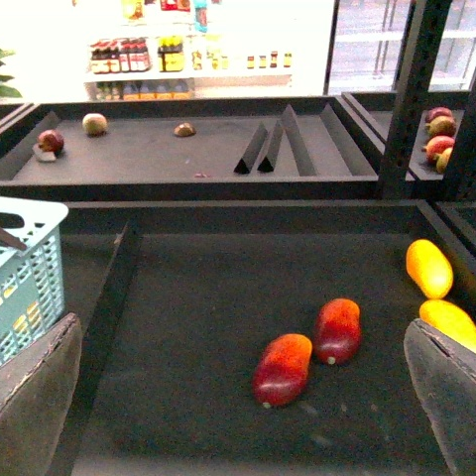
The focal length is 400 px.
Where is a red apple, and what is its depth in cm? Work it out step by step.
Pixel: (50, 141)
Edges: (38, 141), (63, 141)
Span in pixels = 63 - 38 = 25 px
Actual span ≈ 7.9 cm
Distance from the camera = focal length · actual span / span in pixels = 400 · 7.9 / 25 = 126.4 cm
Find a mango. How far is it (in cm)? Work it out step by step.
Pixel: (429, 268)
Edges: (413, 281), (444, 256)
Span in pixels = √((444 - 413)² + (281 - 256)²) = 40 px
Actual span ≈ 6.6 cm
Distance from the camera = focal length · actual span / span in pixels = 400 · 6.6 / 40 = 66.0 cm
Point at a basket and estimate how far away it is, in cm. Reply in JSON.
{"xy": [2, 297], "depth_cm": 46.9}
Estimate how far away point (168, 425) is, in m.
0.502
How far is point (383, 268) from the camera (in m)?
0.748
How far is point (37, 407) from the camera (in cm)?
7.7
